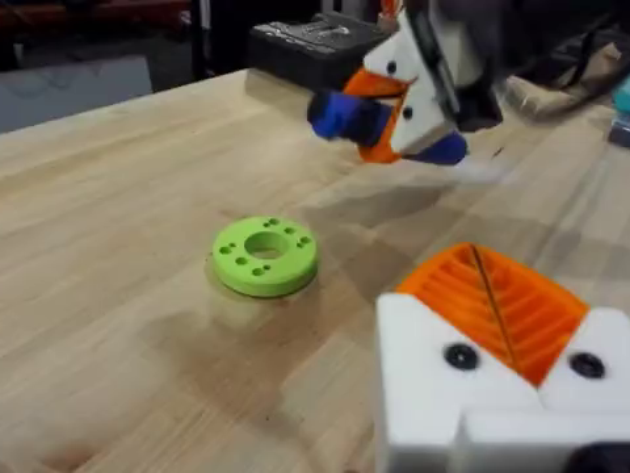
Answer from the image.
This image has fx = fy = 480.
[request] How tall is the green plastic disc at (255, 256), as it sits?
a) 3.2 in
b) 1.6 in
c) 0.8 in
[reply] c
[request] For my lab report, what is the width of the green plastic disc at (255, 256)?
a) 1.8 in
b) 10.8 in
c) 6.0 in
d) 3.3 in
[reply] d
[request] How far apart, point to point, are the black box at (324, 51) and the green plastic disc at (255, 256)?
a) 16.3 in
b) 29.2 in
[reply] a
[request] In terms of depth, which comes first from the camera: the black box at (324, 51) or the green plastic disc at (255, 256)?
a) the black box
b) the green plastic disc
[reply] b
